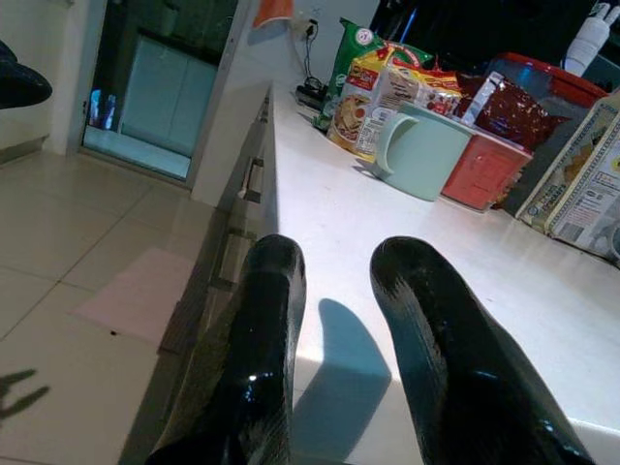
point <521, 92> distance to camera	21.9 in
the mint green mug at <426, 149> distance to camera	15.3 in
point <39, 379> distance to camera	34.0 in
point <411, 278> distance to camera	3.2 in
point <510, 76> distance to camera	24.2 in
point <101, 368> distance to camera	36.9 in
